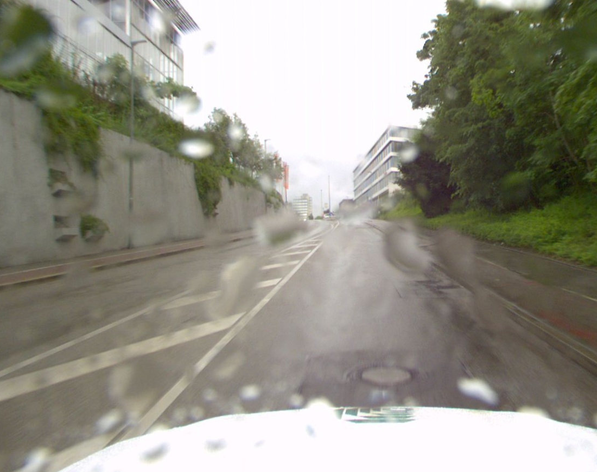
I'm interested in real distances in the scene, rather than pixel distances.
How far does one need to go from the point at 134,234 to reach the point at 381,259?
10.6 meters

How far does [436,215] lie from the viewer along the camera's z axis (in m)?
36.9

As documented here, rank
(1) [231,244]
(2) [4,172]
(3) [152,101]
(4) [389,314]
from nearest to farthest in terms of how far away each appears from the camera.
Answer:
(4) [389,314]
(2) [4,172]
(1) [231,244]
(3) [152,101]

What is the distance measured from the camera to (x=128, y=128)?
24680mm

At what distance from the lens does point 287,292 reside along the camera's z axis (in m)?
9.99

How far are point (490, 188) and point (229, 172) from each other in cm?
2245

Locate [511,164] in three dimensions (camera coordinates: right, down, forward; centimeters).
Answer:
(950, -310, 2209)

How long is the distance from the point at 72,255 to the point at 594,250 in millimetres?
15401

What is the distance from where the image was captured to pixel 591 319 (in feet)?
20.0

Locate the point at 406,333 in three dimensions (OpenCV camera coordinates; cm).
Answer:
(139, 119, 653)

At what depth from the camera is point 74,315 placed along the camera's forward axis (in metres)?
8.58

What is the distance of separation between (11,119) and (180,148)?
14901mm

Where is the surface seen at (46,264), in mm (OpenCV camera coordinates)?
(-7177, 761, 16468)

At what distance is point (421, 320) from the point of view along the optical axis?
717 cm

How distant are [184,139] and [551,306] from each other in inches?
1101

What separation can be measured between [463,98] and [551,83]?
527 inches

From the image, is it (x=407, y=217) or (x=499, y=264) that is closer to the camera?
(x=499, y=264)

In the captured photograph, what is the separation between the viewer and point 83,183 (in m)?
18.9

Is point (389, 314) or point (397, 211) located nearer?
point (389, 314)

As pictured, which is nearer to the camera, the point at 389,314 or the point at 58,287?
the point at 389,314

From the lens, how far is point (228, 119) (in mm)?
46497

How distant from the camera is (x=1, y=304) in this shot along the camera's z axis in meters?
9.87

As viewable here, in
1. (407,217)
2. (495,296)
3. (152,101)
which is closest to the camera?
(495,296)
